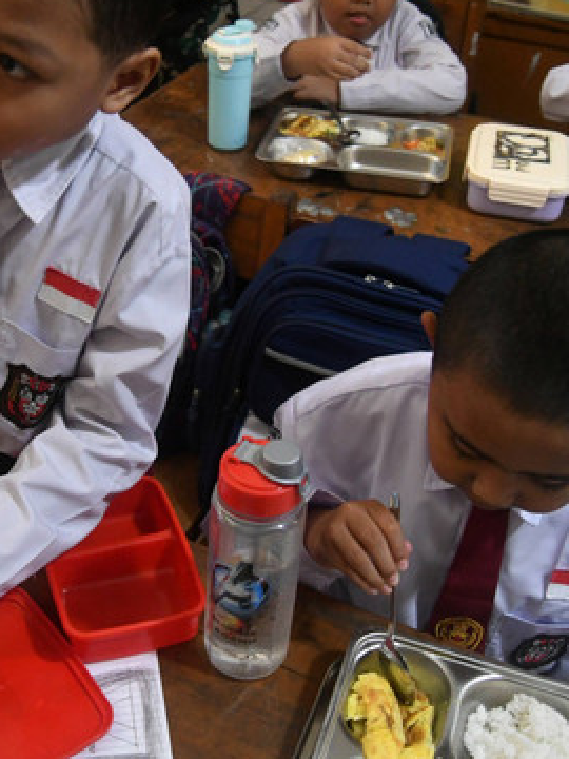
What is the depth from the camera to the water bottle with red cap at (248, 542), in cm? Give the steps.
Edge pixels: (264, 438), (240, 680)
Physical size parallel to the image plane ≈ 25.2 cm
Size in pixels = √((264 − 240)² + (680 − 438)²) = 243 px
Focal length ≈ 830 px
Distance from the camera = focal length × physical size / size in pixels = 830 × 25.2 / 243 = 86.1 cm
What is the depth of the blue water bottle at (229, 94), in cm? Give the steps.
Edge pixels: (229, 24), (229, 151)
Physical size parallel to the image plane ≈ 28.4 cm
Size in pixels = 151 − 24 = 127 px
Distance from the camera = focal length × physical size / size in pixels = 830 × 28.4 / 127 = 185.6 cm
